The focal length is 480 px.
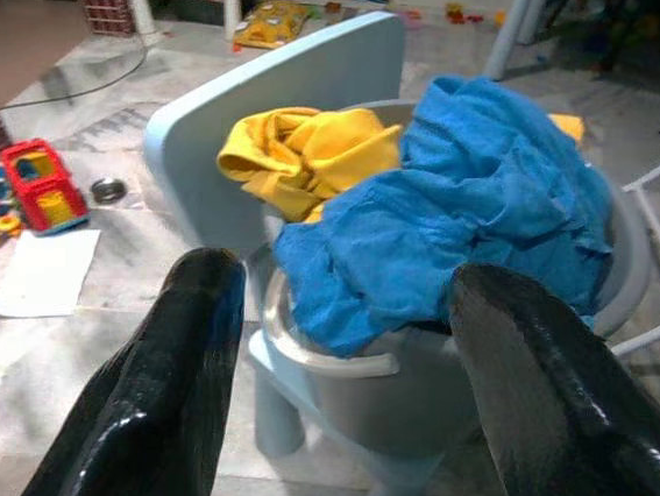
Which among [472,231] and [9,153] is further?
[9,153]

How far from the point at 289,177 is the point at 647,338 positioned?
93.6 centimetres

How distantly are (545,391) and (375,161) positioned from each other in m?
0.329

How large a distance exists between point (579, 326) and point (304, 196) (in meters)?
0.337

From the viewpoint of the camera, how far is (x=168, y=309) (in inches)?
2.79

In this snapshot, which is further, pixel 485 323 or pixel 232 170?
pixel 232 170

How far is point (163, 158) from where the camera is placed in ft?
1.323

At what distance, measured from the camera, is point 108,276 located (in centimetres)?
108.4

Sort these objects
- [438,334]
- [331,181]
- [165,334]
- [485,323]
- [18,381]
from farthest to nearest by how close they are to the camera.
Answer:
[18,381], [331,181], [438,334], [485,323], [165,334]

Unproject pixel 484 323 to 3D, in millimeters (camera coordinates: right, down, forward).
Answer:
(28, 14, 86)

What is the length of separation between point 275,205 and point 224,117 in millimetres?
114

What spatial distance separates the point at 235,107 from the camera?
17.68 inches

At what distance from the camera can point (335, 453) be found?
85.1cm

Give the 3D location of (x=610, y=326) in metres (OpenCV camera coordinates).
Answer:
(0.197, 0.055, 0.334)

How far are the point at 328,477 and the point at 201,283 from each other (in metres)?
0.851

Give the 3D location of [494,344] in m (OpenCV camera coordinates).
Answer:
(0.028, 0.017, 0.082)

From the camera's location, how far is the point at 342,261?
332 mm

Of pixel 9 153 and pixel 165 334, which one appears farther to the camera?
pixel 9 153

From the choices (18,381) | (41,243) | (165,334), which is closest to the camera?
(165,334)

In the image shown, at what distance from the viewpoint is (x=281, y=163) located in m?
0.394

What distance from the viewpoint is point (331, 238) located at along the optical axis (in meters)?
0.350

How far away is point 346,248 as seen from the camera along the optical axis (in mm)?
339

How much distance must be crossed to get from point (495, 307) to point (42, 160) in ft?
4.492
